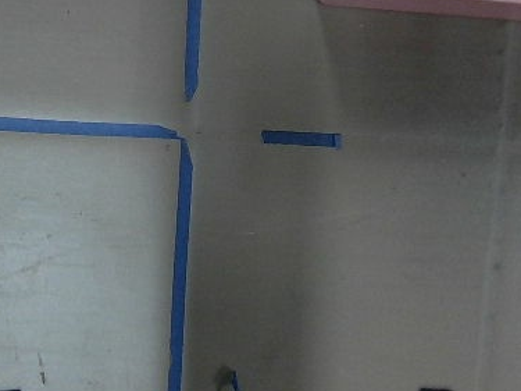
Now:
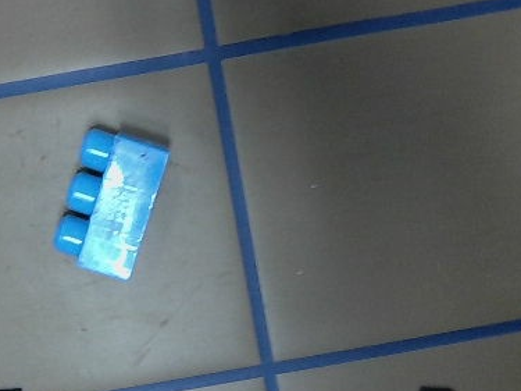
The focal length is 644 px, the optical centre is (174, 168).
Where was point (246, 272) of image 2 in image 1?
out of view
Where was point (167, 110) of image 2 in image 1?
out of view
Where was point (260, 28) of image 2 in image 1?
out of view
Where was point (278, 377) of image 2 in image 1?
out of view
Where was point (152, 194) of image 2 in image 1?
out of view
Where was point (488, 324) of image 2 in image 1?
out of view
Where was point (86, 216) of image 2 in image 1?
out of view
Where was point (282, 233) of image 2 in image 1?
out of view
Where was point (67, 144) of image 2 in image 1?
out of view
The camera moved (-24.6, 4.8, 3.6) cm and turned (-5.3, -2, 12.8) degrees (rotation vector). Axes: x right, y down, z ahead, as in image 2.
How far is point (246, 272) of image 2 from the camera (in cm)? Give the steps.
Same point in image 1: out of view, so can't triangulate
Estimated depth ≈ 46.9 cm
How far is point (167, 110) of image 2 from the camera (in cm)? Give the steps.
Same point in image 1: out of view, so can't triangulate
Estimated depth ≈ 45.1 cm
